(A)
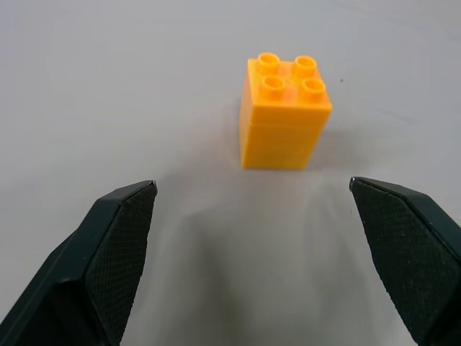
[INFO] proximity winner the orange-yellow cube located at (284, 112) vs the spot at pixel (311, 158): the orange-yellow cube located at (284, 112)
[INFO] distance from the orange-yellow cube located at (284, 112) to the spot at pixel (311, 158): 1.8 in
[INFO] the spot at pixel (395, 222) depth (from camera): 2.9 in
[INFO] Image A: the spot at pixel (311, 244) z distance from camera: 4.7 in
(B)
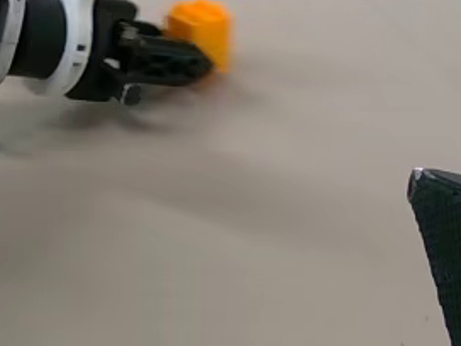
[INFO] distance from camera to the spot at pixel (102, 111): 15.1 in
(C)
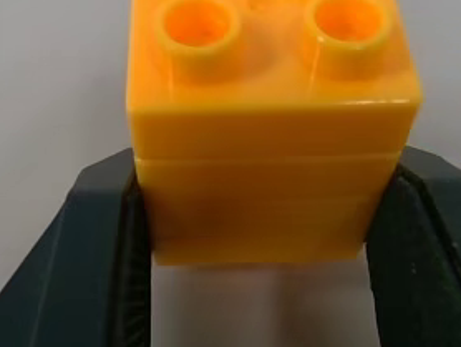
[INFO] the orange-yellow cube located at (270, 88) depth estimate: 2.8 in
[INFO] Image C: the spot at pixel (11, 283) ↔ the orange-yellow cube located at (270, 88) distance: 1.3 in
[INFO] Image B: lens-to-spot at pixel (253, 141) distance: 14.9 in
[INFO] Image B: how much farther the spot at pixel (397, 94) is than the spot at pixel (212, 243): 5.3 in
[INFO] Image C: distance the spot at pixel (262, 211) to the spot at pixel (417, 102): 1.0 in
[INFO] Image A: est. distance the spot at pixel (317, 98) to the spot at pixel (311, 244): 2.4 in
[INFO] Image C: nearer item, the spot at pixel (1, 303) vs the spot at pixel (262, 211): the spot at pixel (1, 303)
